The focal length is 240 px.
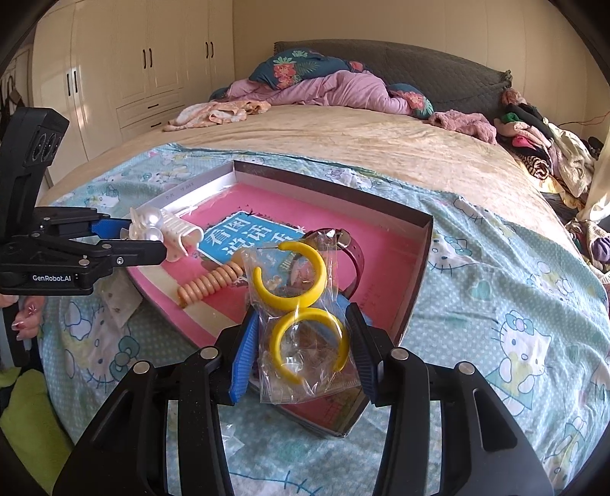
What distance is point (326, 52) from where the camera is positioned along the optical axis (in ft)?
4.969

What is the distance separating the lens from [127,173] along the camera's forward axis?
447mm

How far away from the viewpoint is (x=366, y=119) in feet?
2.959

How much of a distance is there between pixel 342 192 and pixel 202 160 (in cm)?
35.2

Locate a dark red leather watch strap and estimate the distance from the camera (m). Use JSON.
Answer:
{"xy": [353, 252], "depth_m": 0.139}

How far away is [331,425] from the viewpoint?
0.111m

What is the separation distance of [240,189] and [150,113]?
7.382 ft

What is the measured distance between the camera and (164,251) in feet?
0.493

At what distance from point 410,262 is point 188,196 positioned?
29.4 cm

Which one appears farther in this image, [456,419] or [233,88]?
[233,88]

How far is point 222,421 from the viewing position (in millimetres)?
119

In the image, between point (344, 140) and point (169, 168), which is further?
point (344, 140)

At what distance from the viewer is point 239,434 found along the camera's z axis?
0.113 meters

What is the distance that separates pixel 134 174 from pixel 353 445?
0.614 m

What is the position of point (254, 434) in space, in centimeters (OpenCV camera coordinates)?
(-3.1, 11.7, 11.4)

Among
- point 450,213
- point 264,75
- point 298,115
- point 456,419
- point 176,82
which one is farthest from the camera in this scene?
point 176,82

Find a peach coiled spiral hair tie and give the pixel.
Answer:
(210, 286)

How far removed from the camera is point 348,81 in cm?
111.2

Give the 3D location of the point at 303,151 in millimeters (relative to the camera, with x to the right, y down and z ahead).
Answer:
(1, -222, 491)
